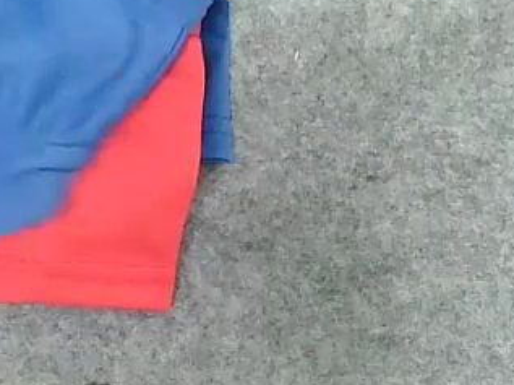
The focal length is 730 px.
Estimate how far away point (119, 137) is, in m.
0.24
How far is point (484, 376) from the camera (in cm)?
26.9
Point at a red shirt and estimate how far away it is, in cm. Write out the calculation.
Pixel: (115, 215)
Endpoints: (72, 187), (173, 301)
Apparent span = √((173 - 72)² + (301 - 187)²) = 152 px
Actual span ≈ 5.3 cm
Distance from the camera = focal length × actual span / apparent span = 730 × 5.3 / 152 = 25.5 cm
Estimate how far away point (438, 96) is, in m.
0.28
